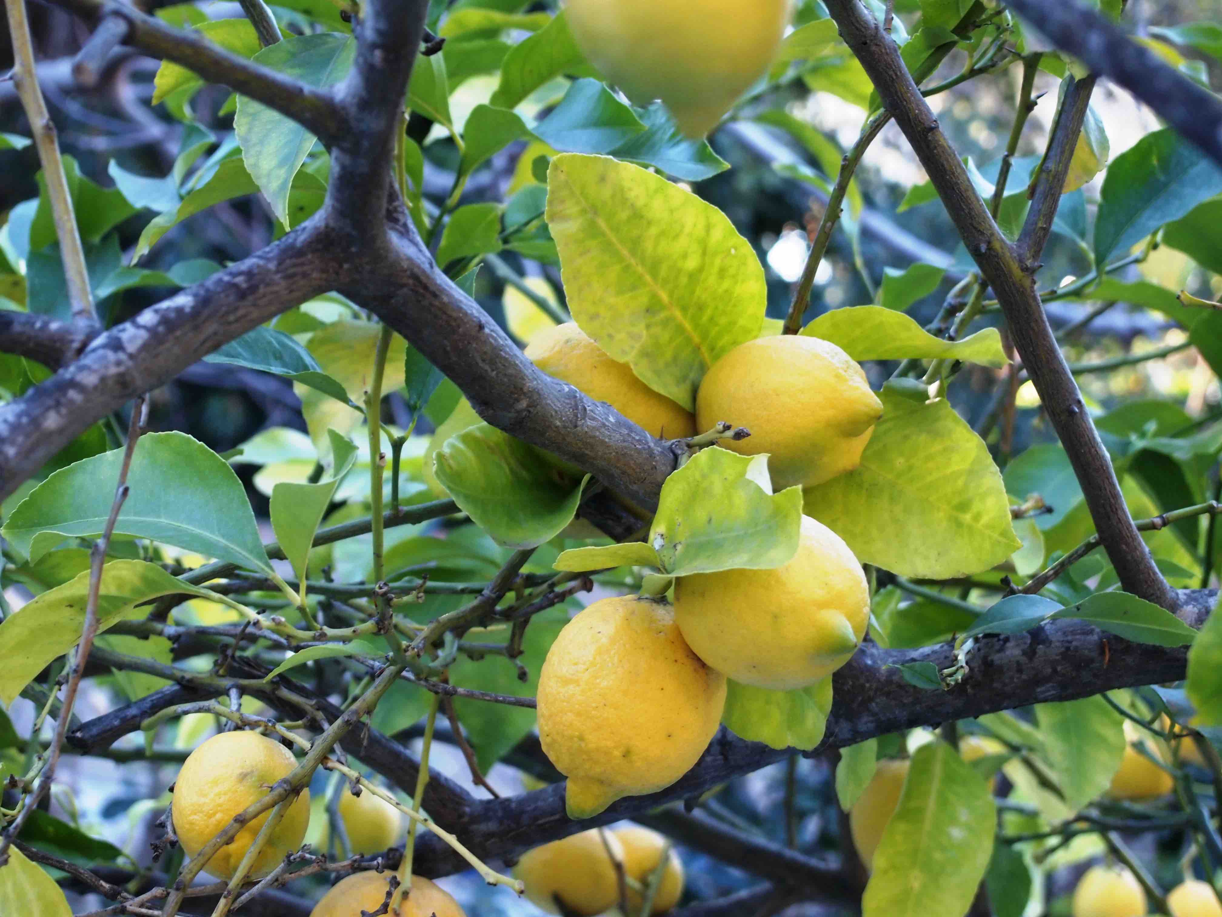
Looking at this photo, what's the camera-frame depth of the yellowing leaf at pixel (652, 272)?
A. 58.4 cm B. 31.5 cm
A
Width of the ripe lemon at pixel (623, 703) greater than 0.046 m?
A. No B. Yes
B
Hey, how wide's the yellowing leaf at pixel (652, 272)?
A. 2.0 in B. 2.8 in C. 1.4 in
B
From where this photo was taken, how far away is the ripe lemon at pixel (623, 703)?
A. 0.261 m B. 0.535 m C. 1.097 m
B
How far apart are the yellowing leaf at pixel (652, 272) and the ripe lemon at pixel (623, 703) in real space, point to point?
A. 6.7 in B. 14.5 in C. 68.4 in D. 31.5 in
A
